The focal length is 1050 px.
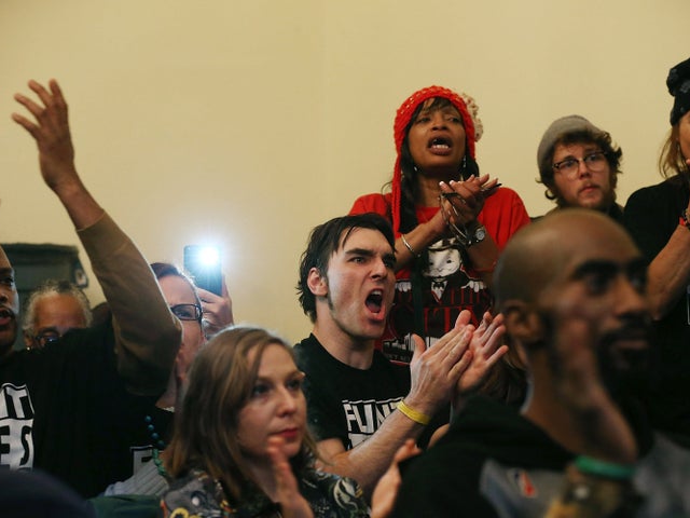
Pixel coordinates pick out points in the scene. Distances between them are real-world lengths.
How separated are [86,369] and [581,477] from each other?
1433 millimetres

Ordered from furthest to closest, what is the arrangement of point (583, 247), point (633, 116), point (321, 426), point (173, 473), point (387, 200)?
point (633, 116), point (387, 200), point (321, 426), point (173, 473), point (583, 247)

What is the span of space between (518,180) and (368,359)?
4.91 feet

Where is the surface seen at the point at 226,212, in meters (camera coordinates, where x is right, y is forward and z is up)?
(-0.46, 4.11, 0.18)

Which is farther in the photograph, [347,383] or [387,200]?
[387,200]

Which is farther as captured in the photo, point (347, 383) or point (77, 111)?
point (77, 111)

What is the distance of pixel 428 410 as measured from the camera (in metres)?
2.27

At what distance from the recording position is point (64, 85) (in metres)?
3.91

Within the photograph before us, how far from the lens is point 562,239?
1.20 meters

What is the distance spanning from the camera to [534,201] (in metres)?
3.79

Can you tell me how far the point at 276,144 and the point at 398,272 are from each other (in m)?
1.63

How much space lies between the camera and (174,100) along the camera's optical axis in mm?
4088

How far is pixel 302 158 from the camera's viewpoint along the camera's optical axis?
4.28 m

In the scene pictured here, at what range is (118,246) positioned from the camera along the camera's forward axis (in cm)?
204

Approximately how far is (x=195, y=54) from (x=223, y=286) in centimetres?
140

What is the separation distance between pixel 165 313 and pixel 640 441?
111 cm

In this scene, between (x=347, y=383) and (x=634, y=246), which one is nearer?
(x=634, y=246)

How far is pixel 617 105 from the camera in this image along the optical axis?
12.1 ft

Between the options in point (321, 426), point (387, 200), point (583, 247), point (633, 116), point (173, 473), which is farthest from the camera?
point (633, 116)

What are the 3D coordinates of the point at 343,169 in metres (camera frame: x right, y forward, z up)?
(-0.01, 4.26, 0.36)

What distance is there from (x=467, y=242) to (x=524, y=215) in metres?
0.31

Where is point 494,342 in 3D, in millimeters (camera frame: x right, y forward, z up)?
(320, 2242, -179)

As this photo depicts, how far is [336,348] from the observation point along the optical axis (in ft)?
8.41
